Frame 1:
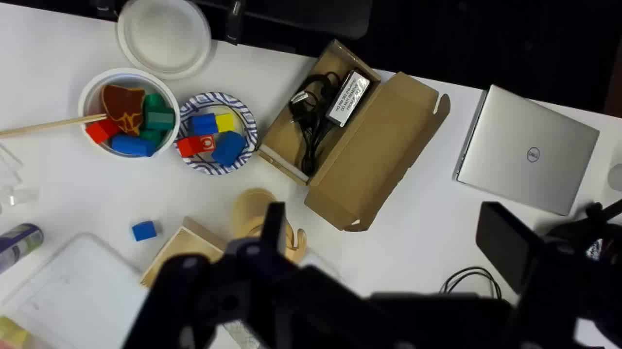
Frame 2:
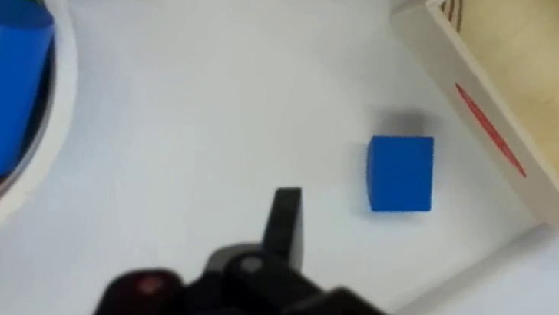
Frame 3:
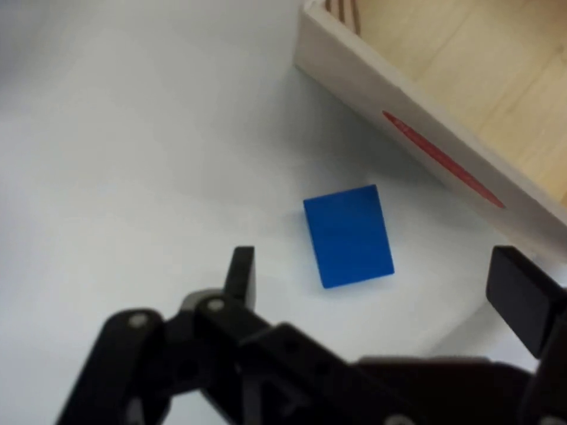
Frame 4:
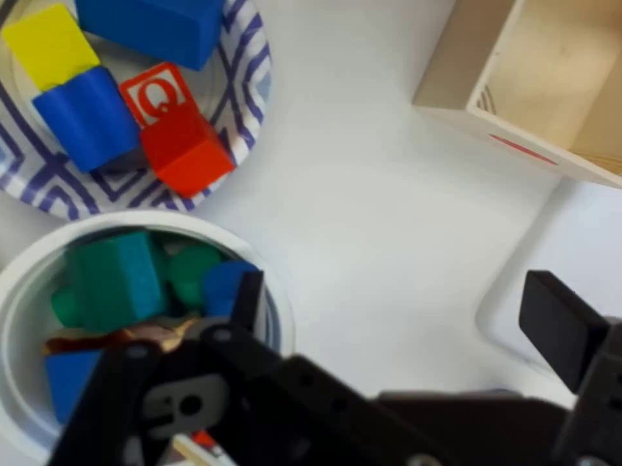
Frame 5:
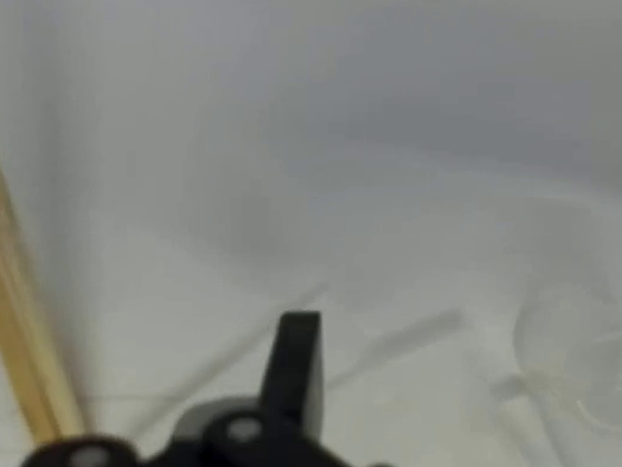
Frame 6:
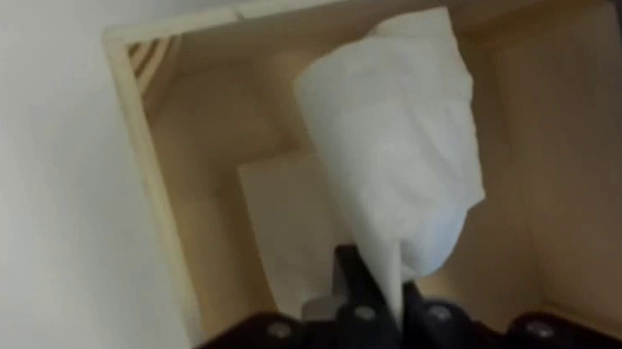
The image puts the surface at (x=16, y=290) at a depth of 19 centimeters.
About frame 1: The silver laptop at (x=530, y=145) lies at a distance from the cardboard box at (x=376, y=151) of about 40 centimeters.
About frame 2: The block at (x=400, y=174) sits 26 centimeters from the camera.
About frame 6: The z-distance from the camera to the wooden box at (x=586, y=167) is 19 centimeters.
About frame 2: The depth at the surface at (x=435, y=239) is 29 centimeters.
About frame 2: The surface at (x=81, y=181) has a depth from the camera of 28 centimeters.
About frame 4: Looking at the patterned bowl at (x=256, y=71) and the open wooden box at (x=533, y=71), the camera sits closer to the patterned bowl.
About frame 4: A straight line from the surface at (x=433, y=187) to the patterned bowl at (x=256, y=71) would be 15 centimeters long.
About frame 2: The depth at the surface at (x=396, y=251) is 29 centimeters.
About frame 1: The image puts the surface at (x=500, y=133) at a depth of 83 centimeters.
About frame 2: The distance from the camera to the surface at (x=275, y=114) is 28 centimeters.
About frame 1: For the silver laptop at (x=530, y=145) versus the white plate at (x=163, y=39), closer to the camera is the white plate.
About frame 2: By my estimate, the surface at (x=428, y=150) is 26 centimeters from the camera.
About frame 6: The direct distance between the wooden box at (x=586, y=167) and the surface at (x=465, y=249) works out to 5 centimeters.
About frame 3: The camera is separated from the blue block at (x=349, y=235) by 17 centimeters.
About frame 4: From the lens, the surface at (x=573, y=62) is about 32 centimeters away.
